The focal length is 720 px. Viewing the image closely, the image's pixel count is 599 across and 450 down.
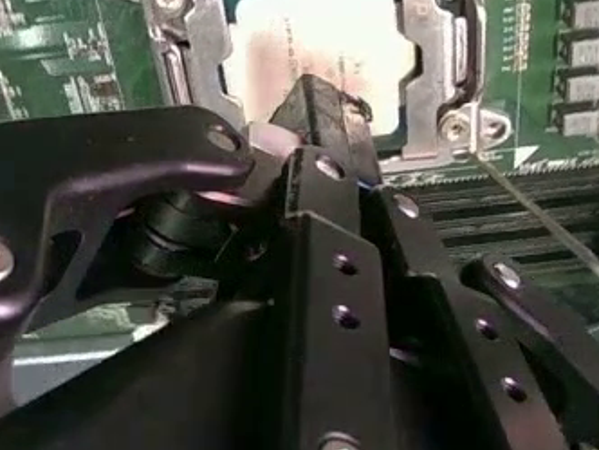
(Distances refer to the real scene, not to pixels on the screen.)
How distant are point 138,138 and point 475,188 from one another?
0.446ft

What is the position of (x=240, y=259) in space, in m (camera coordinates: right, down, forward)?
(-0.009, 0.005, 0.112)

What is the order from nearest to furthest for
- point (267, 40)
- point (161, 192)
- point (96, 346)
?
point (161, 192) → point (267, 40) → point (96, 346)

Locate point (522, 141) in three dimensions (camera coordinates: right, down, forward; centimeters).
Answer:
(6.4, -2.4, 20.7)

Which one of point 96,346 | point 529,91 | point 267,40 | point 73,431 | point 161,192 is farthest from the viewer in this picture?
point 96,346

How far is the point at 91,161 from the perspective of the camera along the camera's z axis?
90mm

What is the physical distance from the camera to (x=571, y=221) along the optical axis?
0.726 feet

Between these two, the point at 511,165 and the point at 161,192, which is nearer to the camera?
the point at 161,192

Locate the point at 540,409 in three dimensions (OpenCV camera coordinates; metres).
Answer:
(0.028, 0.021, 0.087)

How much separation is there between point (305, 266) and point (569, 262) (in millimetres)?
165

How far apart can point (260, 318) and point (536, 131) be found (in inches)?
5.62

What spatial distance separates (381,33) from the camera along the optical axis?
6.98 inches

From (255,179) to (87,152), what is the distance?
0.035m

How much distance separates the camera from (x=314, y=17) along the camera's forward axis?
173 mm

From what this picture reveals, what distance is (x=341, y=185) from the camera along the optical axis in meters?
0.128

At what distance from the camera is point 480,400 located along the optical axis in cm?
8.4

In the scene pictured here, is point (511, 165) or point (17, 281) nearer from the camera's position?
point (17, 281)

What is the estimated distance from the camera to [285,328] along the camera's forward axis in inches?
3.18

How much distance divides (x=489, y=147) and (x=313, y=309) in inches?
5.48

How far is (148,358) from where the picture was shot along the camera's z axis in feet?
0.247

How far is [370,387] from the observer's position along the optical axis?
7.6cm

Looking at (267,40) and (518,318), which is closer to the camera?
(518,318)

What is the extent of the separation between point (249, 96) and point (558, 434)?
12.5 cm
